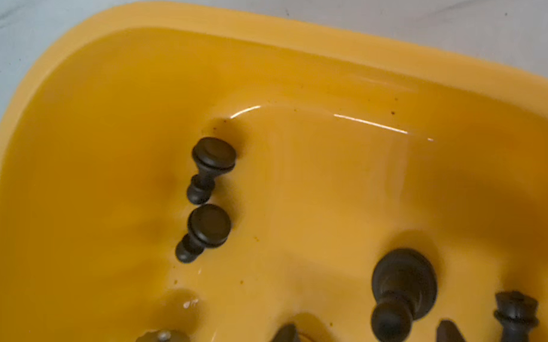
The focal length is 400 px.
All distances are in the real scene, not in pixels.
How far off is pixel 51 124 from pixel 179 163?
0.047 metres

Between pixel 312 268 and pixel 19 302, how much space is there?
8.3 cm

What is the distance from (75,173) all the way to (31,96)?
2.7 centimetres

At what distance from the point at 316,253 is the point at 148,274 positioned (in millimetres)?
65

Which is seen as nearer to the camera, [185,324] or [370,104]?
[370,104]

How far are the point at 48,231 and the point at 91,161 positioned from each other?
2.1 centimetres

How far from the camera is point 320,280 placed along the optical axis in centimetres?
14.5

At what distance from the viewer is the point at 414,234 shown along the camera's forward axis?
0.127m

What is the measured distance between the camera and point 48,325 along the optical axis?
0.474ft

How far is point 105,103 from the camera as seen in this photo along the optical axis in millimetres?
124

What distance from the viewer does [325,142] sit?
0.138m

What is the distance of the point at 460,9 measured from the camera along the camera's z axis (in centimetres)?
11.5

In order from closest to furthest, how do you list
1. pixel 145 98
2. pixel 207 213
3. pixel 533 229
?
pixel 533 229 → pixel 145 98 → pixel 207 213

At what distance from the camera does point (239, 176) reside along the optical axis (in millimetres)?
156

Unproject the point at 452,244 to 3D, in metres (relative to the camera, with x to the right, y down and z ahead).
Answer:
(0.057, 0.022, 0.122)

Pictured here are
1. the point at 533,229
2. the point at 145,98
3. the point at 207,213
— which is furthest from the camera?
the point at 207,213

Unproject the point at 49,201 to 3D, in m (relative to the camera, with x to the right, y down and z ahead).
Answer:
(-0.060, 0.006, 0.131)

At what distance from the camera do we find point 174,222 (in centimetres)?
16.7

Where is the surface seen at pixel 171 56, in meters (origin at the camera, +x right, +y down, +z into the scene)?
(-0.025, -0.028, 0.109)

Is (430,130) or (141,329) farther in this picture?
(141,329)

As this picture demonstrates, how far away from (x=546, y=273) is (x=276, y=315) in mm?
92

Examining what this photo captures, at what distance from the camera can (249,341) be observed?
6.33 inches

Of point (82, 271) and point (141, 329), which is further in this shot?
point (141, 329)
